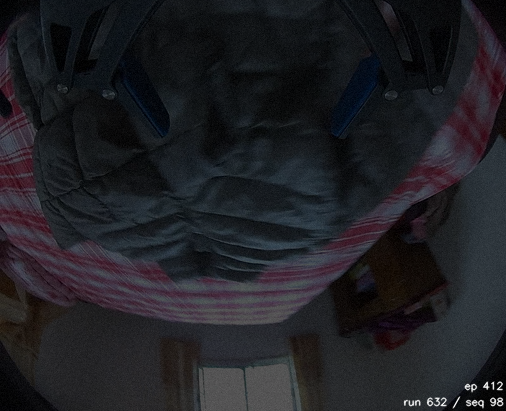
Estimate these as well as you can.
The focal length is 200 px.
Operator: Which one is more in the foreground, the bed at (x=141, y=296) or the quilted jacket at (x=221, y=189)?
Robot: The quilted jacket
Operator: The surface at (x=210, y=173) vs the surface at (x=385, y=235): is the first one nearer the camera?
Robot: Yes
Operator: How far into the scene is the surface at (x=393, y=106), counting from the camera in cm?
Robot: About 15.4 cm
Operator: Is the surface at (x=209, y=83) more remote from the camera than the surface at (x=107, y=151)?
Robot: No
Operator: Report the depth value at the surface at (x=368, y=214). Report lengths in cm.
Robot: About 32.8 cm
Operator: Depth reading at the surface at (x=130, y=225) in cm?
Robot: About 23.9 cm
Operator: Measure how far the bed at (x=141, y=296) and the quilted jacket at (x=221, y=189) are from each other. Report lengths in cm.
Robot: About 69.8 cm
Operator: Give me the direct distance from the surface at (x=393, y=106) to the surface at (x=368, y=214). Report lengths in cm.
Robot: About 23.2 cm
